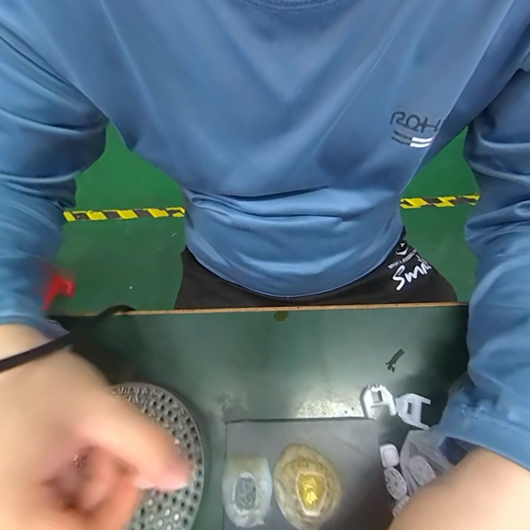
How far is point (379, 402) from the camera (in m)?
0.211
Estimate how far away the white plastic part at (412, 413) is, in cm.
20.8
